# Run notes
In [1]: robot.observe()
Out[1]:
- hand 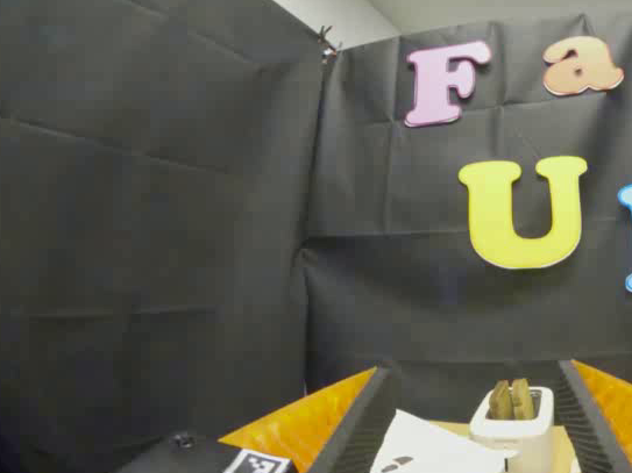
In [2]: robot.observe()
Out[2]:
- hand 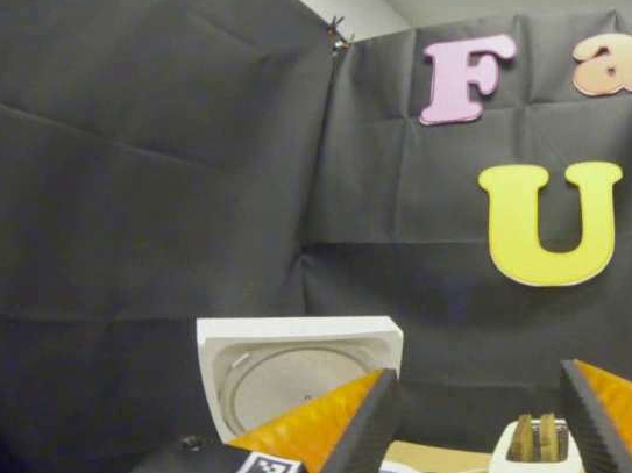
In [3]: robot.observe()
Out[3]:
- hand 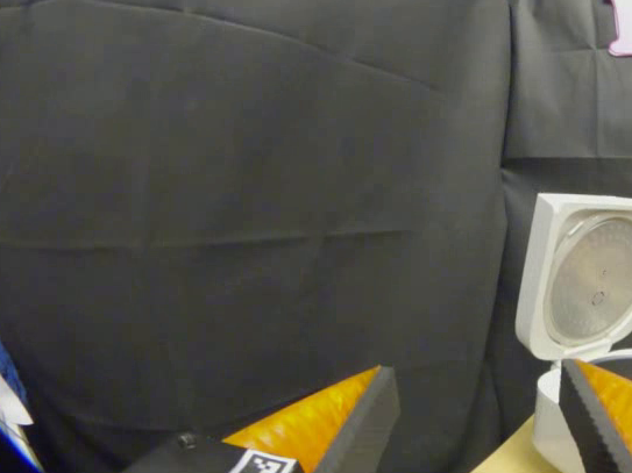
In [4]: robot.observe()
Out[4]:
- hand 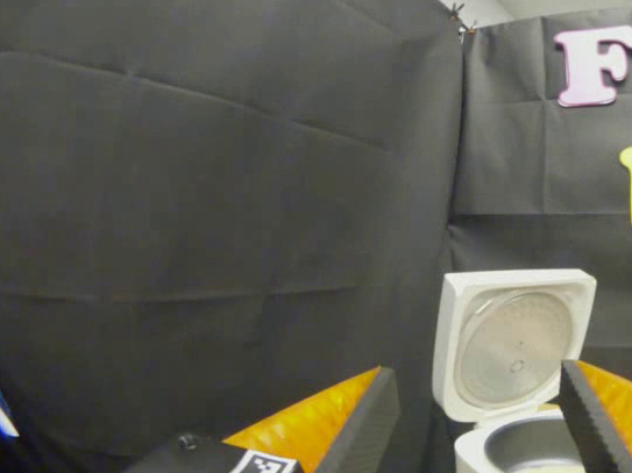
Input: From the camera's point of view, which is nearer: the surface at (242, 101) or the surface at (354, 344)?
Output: The surface at (242, 101)
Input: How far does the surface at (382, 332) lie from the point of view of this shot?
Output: About 91.6 centimeters
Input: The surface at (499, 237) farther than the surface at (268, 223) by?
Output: About 17.9 centimeters
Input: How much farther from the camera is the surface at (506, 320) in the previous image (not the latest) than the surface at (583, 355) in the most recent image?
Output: 21.7 centimeters
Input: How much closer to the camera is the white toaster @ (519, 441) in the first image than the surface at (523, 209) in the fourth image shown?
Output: 46.8 centimeters
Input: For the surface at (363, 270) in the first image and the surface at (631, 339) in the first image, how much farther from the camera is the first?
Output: About 45.0 centimeters
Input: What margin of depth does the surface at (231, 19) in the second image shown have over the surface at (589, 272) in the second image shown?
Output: About 25.5 centimeters
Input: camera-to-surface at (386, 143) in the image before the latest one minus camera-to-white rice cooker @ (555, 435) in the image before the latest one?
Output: About 43.0 centimeters
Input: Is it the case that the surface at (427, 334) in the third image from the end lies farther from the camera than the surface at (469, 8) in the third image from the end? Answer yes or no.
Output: No
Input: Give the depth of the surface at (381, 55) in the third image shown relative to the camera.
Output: About 72.0 centimeters
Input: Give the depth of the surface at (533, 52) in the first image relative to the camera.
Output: About 85.6 centimeters
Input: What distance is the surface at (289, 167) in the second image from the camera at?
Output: About 107.7 centimeters
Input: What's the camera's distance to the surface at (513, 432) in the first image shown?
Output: About 43.2 centimeters
